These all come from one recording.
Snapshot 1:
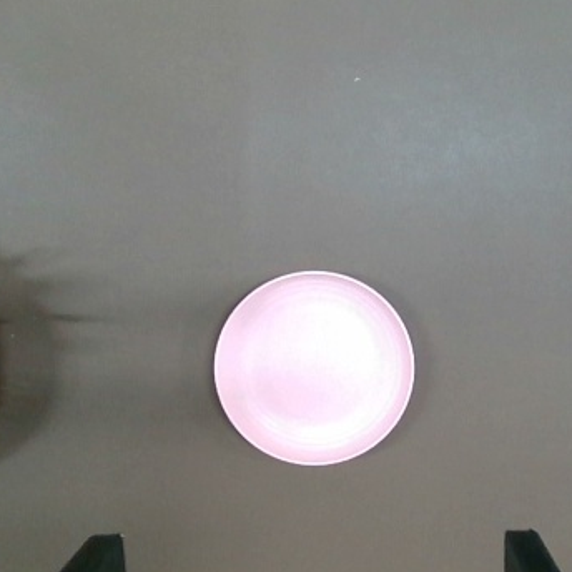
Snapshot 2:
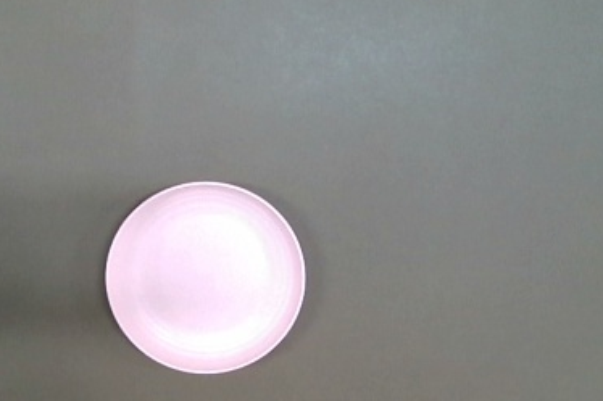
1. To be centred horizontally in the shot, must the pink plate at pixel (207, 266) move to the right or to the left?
right
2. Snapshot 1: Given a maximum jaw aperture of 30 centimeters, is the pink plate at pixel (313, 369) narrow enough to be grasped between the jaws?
yep
